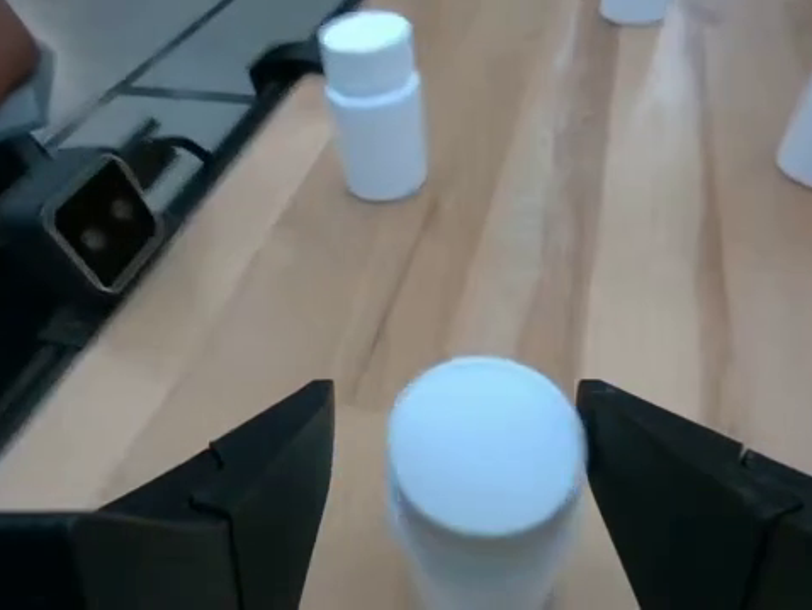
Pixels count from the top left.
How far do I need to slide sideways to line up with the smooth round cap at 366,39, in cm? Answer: left by 2.4
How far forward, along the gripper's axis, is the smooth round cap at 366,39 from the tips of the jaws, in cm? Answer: 13.4
